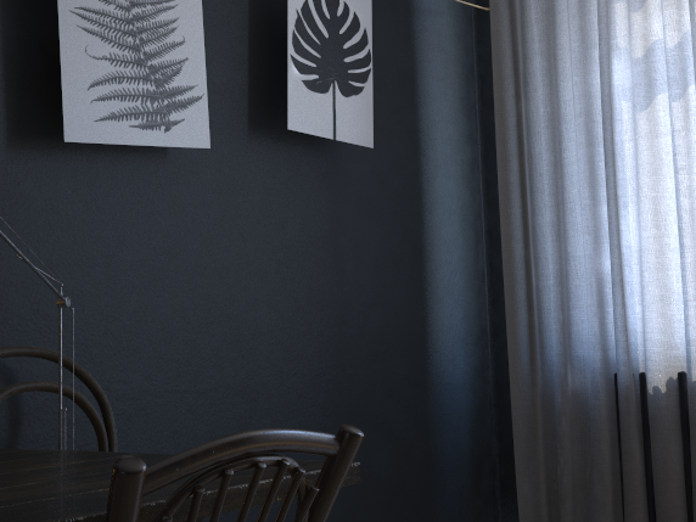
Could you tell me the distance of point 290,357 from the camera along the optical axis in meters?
3.31

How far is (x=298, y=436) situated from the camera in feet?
3.71

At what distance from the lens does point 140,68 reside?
9.27 feet

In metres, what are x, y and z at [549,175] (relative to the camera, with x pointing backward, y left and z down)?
(-3.78, -0.72, -0.30)

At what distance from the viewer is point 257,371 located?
3.20m

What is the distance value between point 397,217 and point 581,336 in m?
0.77

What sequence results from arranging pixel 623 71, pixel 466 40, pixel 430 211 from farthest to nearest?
pixel 466 40, pixel 430 211, pixel 623 71

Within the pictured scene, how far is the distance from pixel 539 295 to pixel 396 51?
3.33ft

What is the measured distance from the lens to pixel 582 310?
12.2 feet

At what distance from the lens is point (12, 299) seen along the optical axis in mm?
2615

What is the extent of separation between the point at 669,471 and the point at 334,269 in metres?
1.27

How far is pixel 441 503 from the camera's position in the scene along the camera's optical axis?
384 centimetres

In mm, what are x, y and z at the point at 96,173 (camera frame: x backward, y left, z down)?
(-2818, 639, -226)

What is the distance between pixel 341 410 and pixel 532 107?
51.8 inches

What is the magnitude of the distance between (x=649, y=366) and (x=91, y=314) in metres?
1.80

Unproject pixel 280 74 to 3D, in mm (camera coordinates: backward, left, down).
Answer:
(-3364, 209, -580)

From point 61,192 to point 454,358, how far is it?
1730 mm

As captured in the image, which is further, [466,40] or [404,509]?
[466,40]

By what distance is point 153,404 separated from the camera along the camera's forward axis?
2910 millimetres

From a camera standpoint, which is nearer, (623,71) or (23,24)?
(23,24)

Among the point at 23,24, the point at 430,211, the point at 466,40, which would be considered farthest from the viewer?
the point at 466,40

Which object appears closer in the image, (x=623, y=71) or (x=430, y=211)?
(x=623, y=71)

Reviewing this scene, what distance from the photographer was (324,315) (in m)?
3.44
